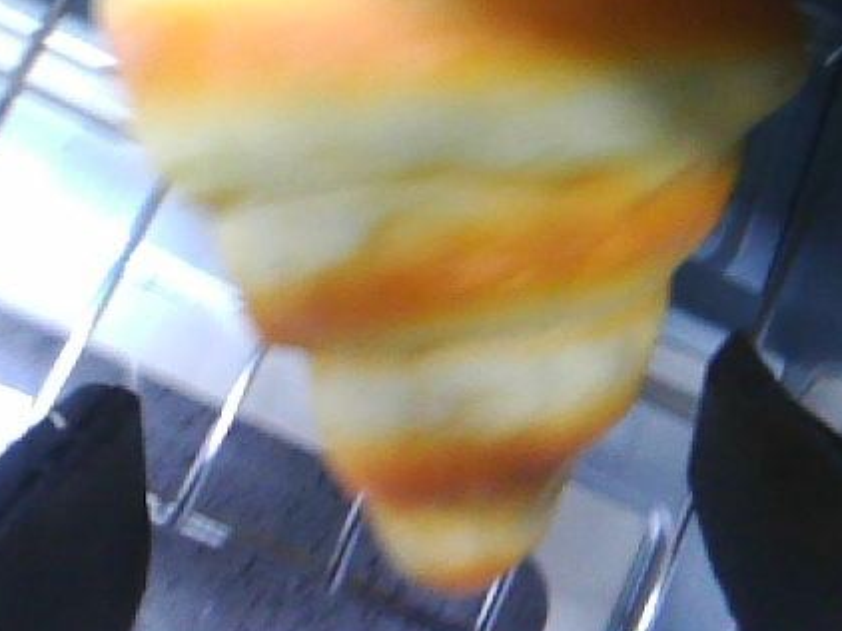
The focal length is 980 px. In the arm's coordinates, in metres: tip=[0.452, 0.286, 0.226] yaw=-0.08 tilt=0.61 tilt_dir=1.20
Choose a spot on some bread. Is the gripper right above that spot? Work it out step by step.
Bread: at (451, 166)
Where the gripper would land: (420, 450)
Error right in the image ≈ -0.001 m
Error up in the image ≈ 0.028 m
Image right, in the arm's axes = (cos(yaw), sin(yaw)) = (cos(-0.08), sin(-0.08)) = (0.997, -0.080)
Image up, in the arm's axes = (-sin(yaw), cos(yaw)) = (0.080, 0.997)
Move = error right * image right + error up * image up = -0.001 * (0.997, -0.080) + 0.028 * (0.080, 0.997) = (0.001, 0.028) m
Goal = tip + move = (0.452, 0.286) + (0.001, 0.028) = (0.453, 0.314) m
Distance to move = sqrt(0.001^2 + 0.028^2) = 0.028 m
Lined up (within 0.02 m)? 0.028 >= 0.02, so no
